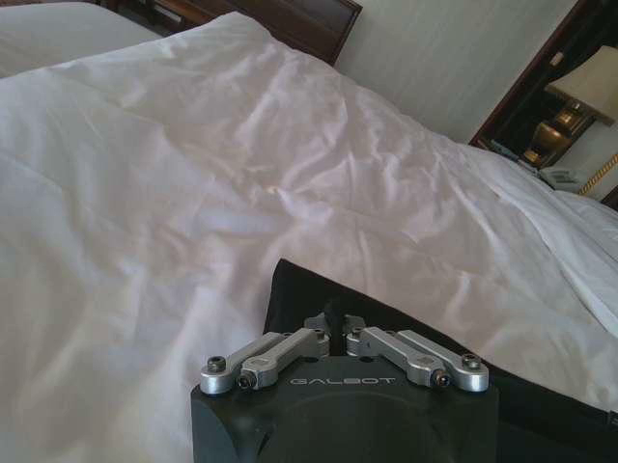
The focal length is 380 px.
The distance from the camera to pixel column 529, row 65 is 128.5 inches.
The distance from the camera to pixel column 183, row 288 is 13.0 inches.
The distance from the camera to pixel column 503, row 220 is 38.6 inches.
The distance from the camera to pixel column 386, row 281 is 18.8 inches.
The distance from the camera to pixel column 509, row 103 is 133.0 inches.
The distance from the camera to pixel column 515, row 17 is 123.0 inches.
